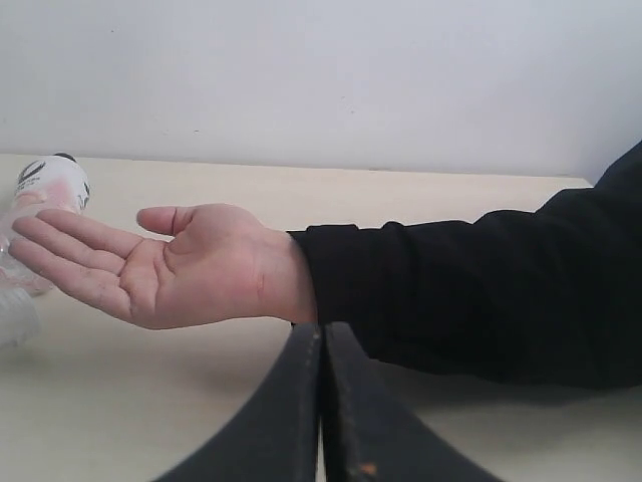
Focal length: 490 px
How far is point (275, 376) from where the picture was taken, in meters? Depth: 0.090 m.
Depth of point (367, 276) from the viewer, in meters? It's about 0.277 m away.
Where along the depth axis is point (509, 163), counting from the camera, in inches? Approximately 27.5 in.
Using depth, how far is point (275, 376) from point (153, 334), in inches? Approximately 12.5 in.
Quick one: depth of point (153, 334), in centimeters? Approximately 38.0 cm.
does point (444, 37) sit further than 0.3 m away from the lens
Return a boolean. True
